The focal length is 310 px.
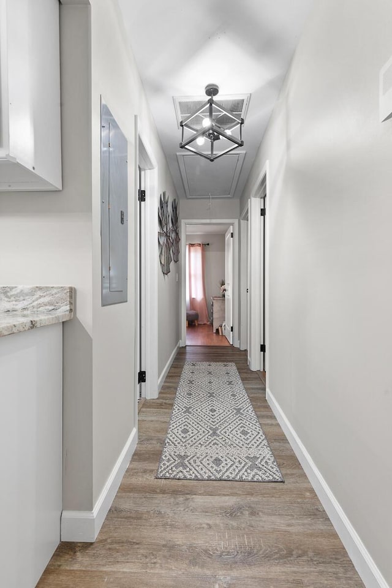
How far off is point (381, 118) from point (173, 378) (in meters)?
2.89

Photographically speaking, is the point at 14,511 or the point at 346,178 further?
the point at 346,178

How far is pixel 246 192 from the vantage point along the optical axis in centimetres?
423

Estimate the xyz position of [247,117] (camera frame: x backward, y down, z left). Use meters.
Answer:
(-2.72, -1.52, -0.44)

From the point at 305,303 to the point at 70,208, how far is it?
50.9 inches

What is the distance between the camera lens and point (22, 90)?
0.95 meters

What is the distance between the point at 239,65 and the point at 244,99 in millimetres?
392

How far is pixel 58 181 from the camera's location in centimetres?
119

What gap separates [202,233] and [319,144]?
653 centimetres

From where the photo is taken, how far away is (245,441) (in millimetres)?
2021

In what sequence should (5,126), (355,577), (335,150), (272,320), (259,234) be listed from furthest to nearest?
(259,234) → (272,320) → (335,150) → (355,577) → (5,126)

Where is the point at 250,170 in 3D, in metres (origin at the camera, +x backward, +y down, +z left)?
(-3.88, -1.52, -0.67)

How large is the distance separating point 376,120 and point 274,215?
149 cm

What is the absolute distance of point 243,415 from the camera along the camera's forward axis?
240 centimetres

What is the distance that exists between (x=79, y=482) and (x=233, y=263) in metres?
4.12

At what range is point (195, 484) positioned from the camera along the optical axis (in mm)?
1597

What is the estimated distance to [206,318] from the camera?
822 cm

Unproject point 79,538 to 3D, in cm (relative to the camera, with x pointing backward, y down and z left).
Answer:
(-123, 96, 45)

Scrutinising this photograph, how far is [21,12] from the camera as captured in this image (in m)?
0.94

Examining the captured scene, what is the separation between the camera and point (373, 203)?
1051 millimetres

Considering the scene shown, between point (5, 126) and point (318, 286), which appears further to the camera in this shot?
point (318, 286)

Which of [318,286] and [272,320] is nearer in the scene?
[318,286]

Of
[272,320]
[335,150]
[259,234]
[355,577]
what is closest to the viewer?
[355,577]
